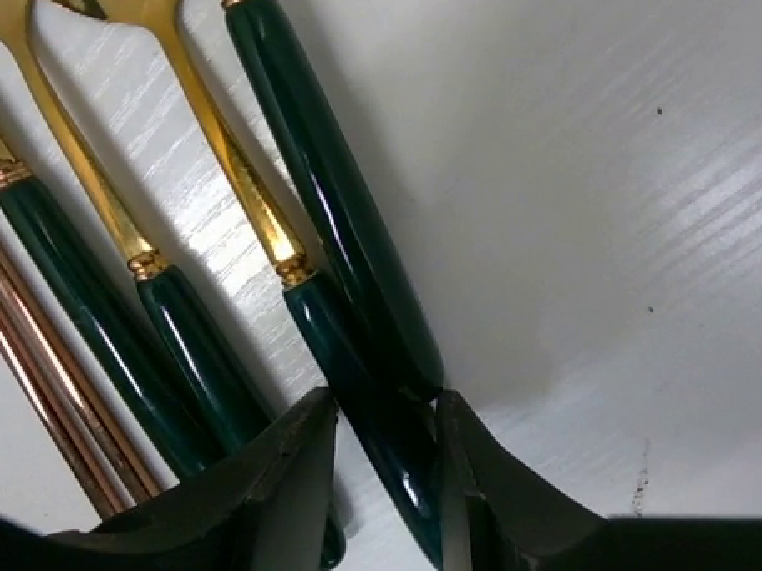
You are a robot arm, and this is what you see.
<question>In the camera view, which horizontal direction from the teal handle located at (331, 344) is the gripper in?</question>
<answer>Right.</answer>
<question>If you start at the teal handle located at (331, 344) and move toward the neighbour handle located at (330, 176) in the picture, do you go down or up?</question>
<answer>Up.</answer>
